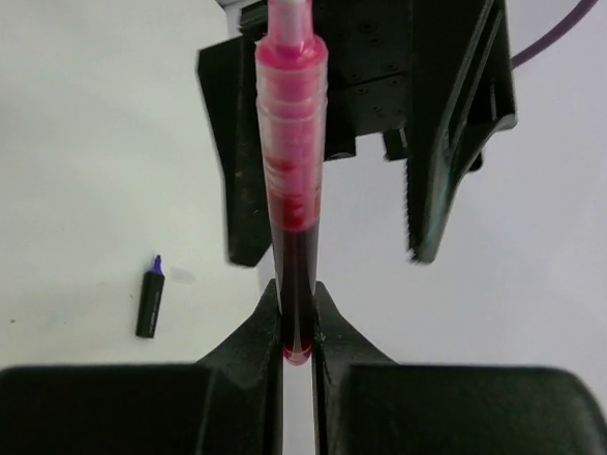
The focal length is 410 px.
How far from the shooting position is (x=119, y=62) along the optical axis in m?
0.49

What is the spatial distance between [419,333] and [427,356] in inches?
1.70

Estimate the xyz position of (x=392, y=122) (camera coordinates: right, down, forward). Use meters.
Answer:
(0.041, -0.048, 0.185)

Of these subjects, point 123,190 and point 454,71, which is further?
point 123,190

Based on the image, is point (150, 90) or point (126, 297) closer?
point (126, 297)

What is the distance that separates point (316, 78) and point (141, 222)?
1.512 ft

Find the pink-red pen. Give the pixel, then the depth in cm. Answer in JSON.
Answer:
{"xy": [292, 192], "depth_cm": 8.2}

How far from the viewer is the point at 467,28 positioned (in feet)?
0.33

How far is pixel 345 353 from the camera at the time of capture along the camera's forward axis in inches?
3.23

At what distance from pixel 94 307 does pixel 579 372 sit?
730 mm

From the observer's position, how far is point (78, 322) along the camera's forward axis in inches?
14.70

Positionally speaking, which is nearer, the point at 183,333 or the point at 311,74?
the point at 311,74

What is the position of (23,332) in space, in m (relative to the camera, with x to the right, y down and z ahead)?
(-0.227, 0.085, 0.321)

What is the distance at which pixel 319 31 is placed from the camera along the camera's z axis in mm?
135

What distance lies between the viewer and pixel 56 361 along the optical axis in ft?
1.14

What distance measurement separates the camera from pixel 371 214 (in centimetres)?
77.1

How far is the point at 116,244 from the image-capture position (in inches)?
17.23

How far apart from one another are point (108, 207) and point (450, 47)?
418mm
